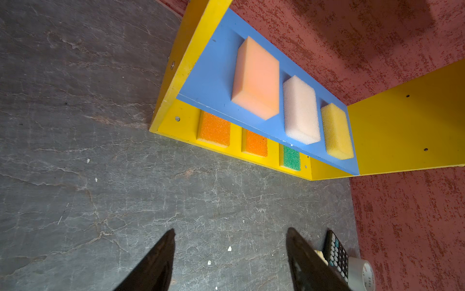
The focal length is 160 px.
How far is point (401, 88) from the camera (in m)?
0.406
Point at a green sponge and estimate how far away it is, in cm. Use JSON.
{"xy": [289, 156], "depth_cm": 47.0}
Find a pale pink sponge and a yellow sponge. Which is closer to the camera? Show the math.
Pale pink sponge: at (255, 87), depth ≈ 23.3 cm
Yellow sponge: at (338, 141), depth ≈ 35.1 cm
Comparison: 23.3 < 35.1
Answer: pale pink sponge
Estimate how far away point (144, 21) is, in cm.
35.3
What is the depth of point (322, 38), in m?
0.442
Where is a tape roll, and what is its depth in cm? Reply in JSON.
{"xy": [360, 270], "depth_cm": 51.3}
